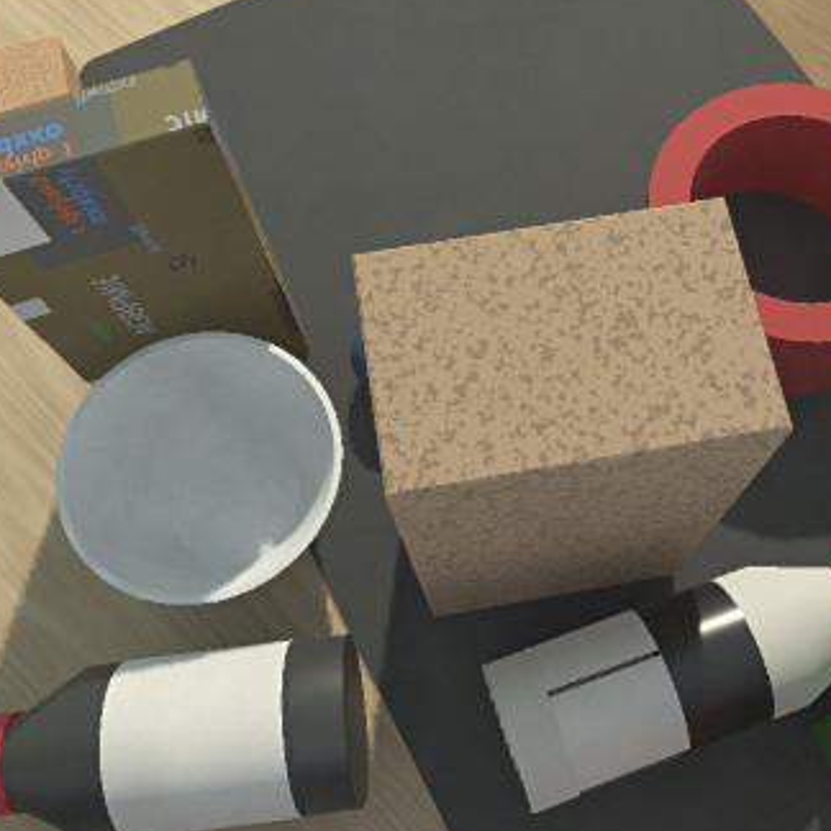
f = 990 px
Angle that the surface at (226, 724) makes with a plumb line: 87°
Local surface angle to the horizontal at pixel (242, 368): 69°
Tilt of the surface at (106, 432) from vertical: 21°
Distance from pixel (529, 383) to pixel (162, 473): 191 mm
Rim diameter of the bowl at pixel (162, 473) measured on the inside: 85 mm
